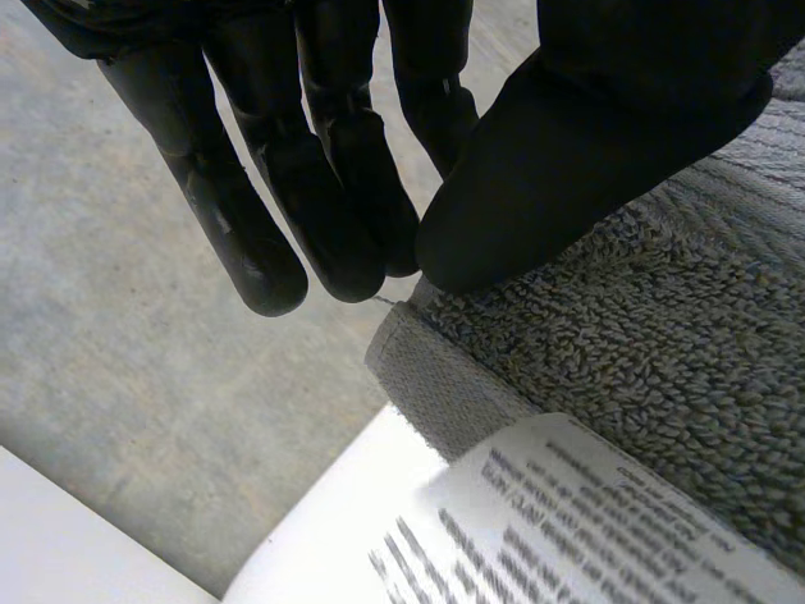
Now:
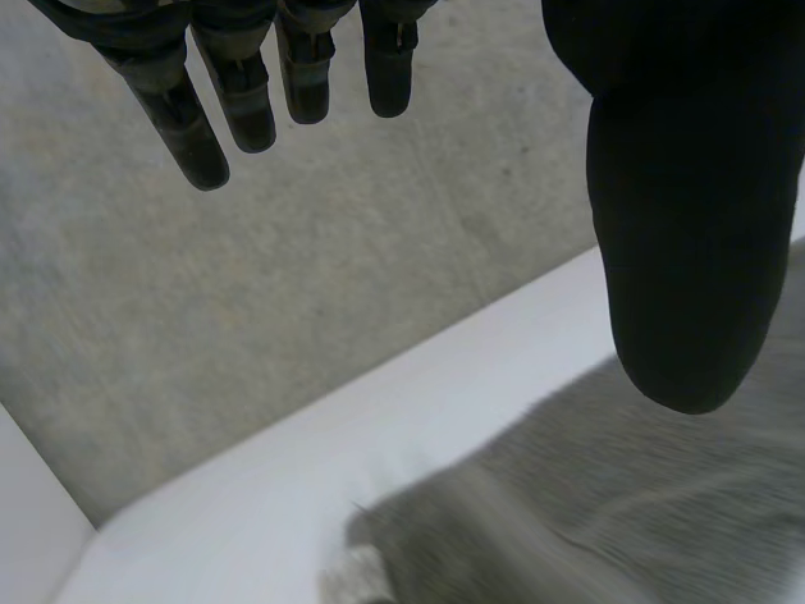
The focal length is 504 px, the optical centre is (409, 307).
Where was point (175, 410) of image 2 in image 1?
[259, 427]
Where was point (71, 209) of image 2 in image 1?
[43, 221]
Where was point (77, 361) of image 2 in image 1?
[123, 405]
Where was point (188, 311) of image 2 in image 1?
[229, 299]
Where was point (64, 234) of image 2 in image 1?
[48, 255]
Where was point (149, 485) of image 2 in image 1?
[262, 528]
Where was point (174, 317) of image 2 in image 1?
[215, 313]
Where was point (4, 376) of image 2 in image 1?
[50, 450]
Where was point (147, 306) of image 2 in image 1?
[178, 310]
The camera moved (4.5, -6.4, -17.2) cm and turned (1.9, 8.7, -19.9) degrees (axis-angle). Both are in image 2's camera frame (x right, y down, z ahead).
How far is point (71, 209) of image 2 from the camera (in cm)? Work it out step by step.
In image 1: (43, 221)
Lens distortion: small
Without the rotation = (43, 221) rotated by (-1.9, -8.7, 19.9) degrees = (-25, 80)
Parallax in y = 80 - 209 = -129 px
Pixels from centre = 80 - 307 = -227 px
Depth = (focal length × move down - pixels from centre × move ahead) / parallax = (504 × (-6.4) - (-227) × (-17.2)) / (-129) = (-3225.6 - 3904.4) / (-129) = -7130 / (-129) = 55.3 cm
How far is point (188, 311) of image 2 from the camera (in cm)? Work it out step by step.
In image 1: (229, 299)
Lens distortion: small
Without the rotation = (229, 299) rotated by (-1.9, -8.7, 19.9) degrees = (151, 237)
Parallax in y = 237 - 311 = -74 px
Pixels from centre = 237 - 307 = -70 px
Depth = (focal length × move down - pixels from centre × move ahead) / parallax = (504 × (-6.4) - (-70) × (-17.2)) / (-74) = (-3225.6 - 1204) / (-74) = -4429.6 / (-74) = 59.9 cm
